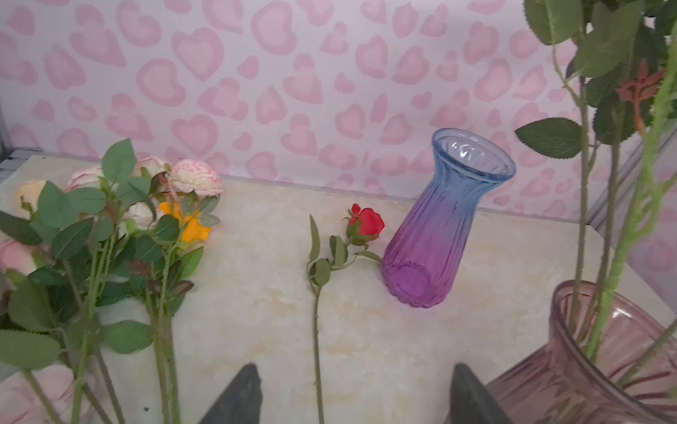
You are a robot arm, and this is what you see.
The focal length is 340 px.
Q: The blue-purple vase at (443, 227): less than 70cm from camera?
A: Yes.
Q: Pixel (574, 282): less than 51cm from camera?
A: Yes.
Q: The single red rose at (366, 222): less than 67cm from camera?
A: Yes.
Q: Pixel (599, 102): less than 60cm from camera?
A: Yes.
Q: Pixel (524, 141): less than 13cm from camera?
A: No.
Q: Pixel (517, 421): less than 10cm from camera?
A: No.
